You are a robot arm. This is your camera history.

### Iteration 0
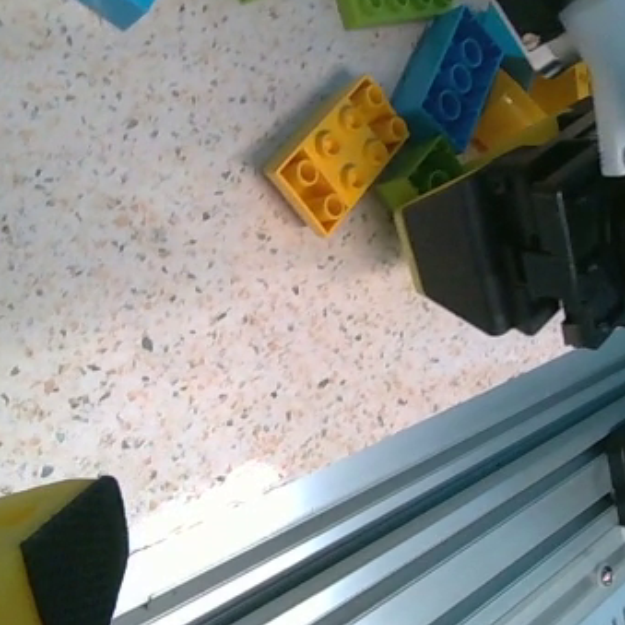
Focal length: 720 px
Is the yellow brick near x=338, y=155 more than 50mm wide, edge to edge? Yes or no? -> no
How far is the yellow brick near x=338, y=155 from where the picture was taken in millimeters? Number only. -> 266

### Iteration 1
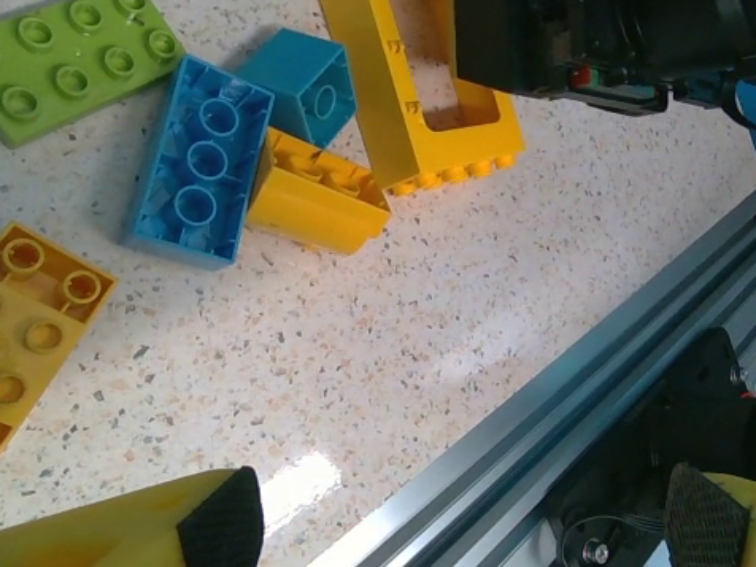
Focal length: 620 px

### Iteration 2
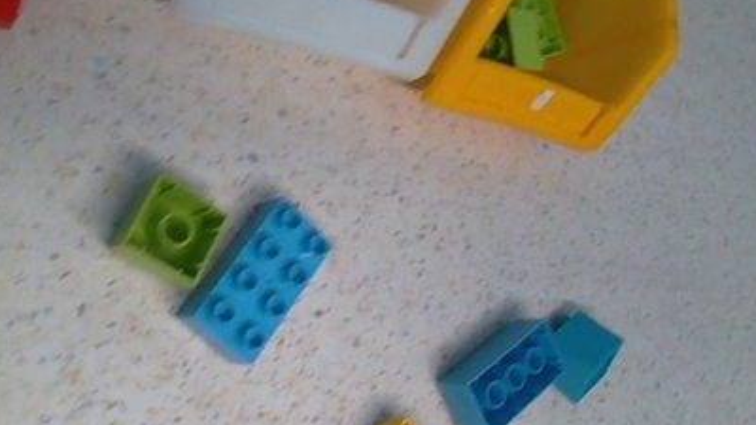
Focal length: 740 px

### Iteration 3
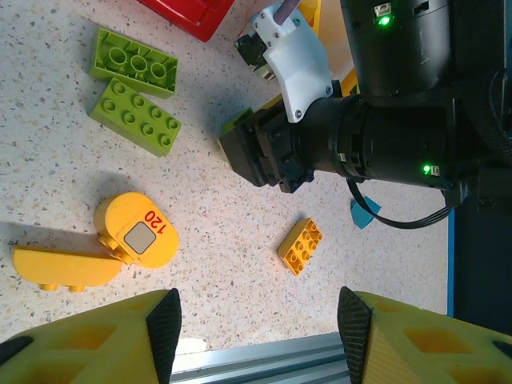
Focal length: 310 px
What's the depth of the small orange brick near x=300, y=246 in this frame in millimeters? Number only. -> 356
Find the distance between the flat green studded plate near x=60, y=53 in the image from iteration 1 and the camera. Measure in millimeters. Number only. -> 189
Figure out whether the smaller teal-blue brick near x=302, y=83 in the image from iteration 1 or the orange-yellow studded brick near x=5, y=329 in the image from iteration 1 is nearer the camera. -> orange-yellow studded brick
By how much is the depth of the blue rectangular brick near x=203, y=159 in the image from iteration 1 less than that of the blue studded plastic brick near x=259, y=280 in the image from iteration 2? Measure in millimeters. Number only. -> 89
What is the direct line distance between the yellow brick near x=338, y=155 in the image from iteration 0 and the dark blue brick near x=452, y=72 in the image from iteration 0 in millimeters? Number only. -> 82
